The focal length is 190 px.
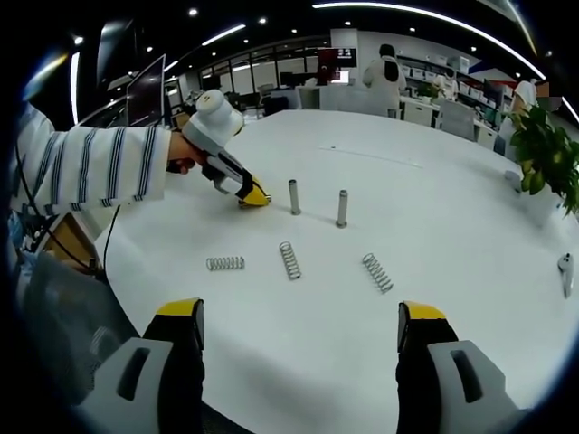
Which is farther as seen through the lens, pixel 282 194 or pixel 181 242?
pixel 282 194

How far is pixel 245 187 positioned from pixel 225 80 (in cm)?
658.1

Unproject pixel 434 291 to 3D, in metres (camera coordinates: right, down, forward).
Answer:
(0.169, 0.087, 0.180)

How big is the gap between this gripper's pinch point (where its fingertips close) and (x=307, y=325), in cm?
6.9

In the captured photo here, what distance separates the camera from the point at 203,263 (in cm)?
24.5

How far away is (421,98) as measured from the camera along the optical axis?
231.7cm

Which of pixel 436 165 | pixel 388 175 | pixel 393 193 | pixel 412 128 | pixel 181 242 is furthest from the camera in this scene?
pixel 412 128

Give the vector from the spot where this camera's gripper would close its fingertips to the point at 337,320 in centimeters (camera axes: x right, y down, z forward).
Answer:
(3.8, 4.2, 5.2)

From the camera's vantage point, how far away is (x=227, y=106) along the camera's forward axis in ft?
0.648

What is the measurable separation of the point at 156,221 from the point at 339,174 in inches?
16.21

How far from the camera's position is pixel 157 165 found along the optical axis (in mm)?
190

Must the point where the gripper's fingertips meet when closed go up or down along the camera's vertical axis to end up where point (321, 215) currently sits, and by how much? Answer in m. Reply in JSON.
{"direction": "up", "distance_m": 0.070}

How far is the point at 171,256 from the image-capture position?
0.256 meters

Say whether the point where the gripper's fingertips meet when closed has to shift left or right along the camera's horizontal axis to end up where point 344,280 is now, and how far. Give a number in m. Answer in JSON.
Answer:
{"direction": "right", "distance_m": 0.050}

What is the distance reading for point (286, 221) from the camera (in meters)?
0.296

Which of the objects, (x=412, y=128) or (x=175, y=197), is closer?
(x=175, y=197)

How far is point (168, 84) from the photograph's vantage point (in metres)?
3.842

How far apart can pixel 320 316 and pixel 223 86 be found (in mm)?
6754

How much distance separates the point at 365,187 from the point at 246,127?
27.14 inches

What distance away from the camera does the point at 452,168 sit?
16.18 inches

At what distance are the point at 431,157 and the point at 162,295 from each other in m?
0.715

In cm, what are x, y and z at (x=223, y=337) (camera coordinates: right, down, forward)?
(-7.9, 12.6, 16.7)

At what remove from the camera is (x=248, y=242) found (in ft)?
0.884

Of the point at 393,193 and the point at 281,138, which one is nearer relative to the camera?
the point at 393,193

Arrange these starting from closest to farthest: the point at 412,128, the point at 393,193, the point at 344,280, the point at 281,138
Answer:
the point at 344,280
the point at 393,193
the point at 281,138
the point at 412,128

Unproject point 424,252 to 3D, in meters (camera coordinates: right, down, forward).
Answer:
(0.180, 0.045, 0.226)

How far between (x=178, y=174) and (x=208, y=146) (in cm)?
37.7
